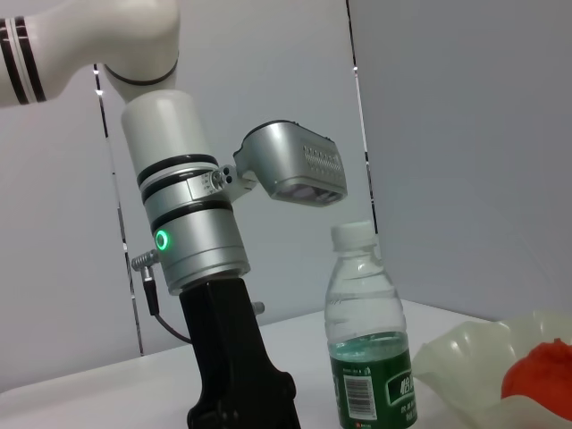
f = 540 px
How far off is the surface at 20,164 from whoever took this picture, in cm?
73.6 cm
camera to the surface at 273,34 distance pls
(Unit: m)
0.858 m
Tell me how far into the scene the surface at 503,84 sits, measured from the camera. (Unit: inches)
25.1 in
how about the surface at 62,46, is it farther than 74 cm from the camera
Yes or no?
No
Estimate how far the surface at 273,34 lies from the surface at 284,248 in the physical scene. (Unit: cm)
34.1 cm
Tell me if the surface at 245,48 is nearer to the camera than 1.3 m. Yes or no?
Yes
